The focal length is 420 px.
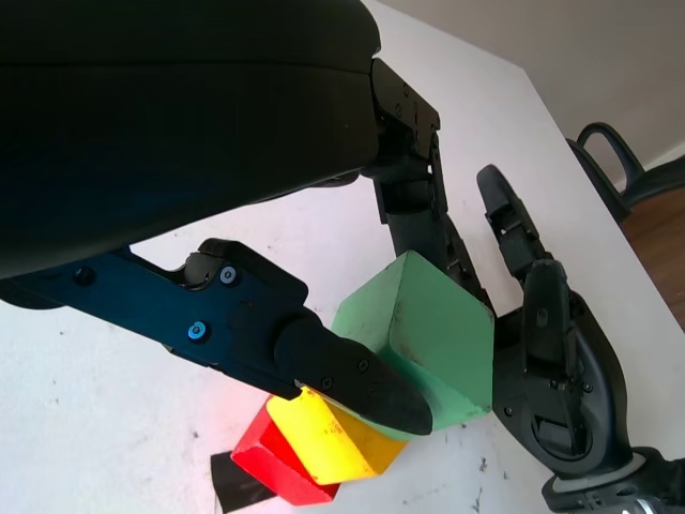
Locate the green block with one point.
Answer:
(423, 337)

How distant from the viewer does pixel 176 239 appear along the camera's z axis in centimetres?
26.4

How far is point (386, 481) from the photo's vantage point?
253mm

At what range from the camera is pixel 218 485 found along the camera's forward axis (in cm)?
21.1

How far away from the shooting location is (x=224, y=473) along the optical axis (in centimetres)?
21.4

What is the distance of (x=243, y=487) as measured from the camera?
0.704 feet

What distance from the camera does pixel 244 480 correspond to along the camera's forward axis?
21.6 centimetres

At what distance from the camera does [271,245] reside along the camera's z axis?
29.8cm
